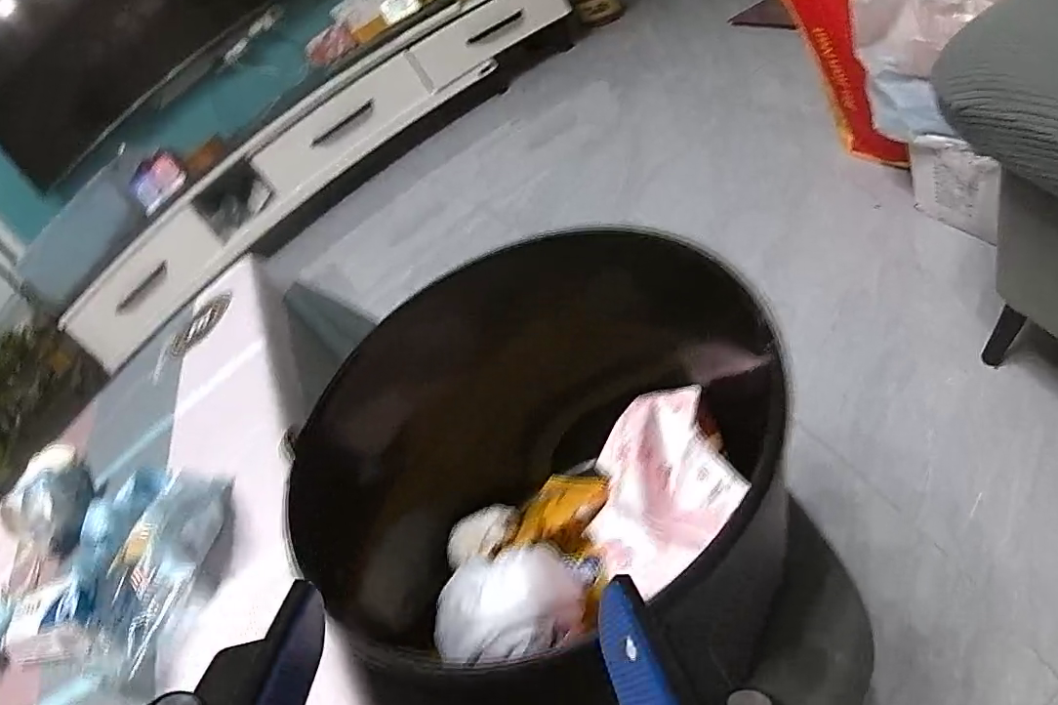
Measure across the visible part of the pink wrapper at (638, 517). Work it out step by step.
Physical size ≈ 8.9 cm
Edge pixels: (601, 568), (703, 428)
Apparent size = sqrt((703 - 601)^2 + (568 - 428)^2) = 173 px
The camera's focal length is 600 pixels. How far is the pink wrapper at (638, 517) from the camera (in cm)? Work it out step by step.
Distance from the camera = focal length * physical size / apparent size = 600 * 8.9 / 173 = 30.9 cm
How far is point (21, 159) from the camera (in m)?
1.468
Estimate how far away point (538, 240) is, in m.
0.294
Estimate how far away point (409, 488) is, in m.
0.342
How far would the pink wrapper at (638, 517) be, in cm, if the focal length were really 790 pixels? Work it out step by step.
Distance from the camera = focal length * physical size / apparent size = 790 * 8.9 / 173 = 40.6 cm
